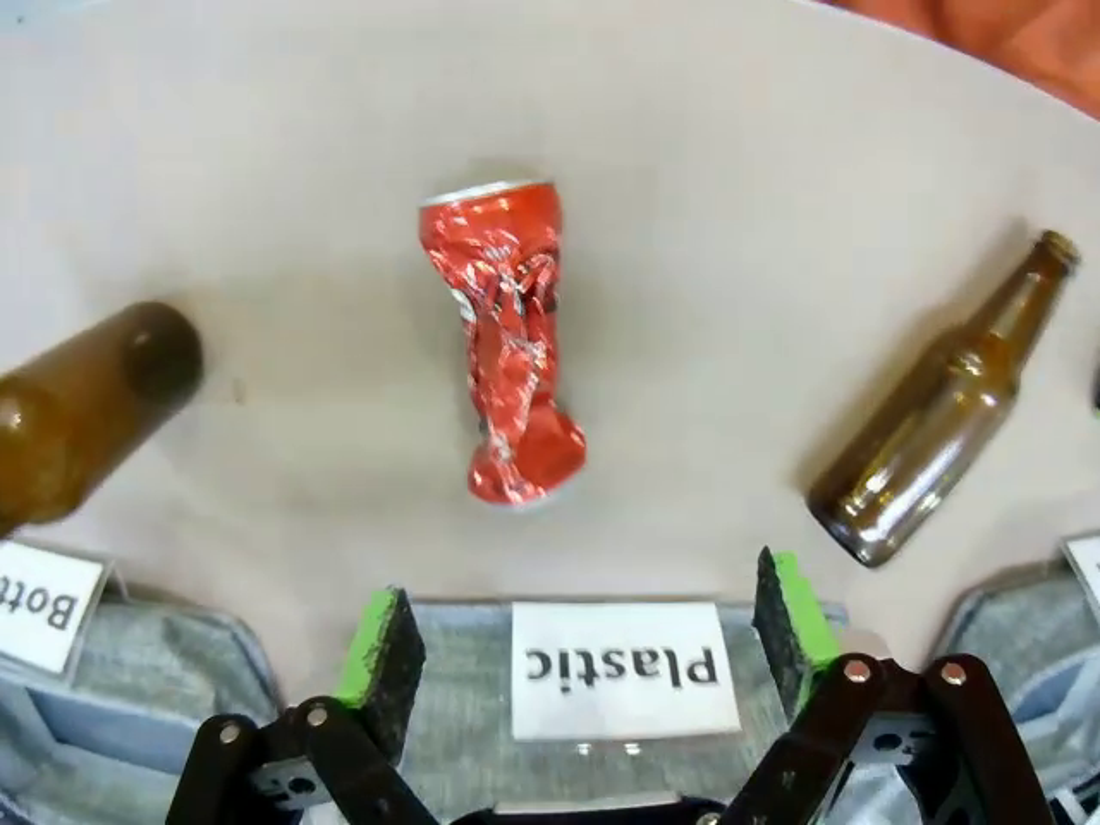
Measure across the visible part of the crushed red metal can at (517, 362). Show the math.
Real span ≈ 11.2 cm
Opposite edges: (483, 187), (543, 495)
Span in the image = √((543 - 483)² + (495 - 187)²) = 314 px
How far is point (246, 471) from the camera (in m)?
0.273
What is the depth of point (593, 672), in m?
0.282
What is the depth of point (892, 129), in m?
0.230
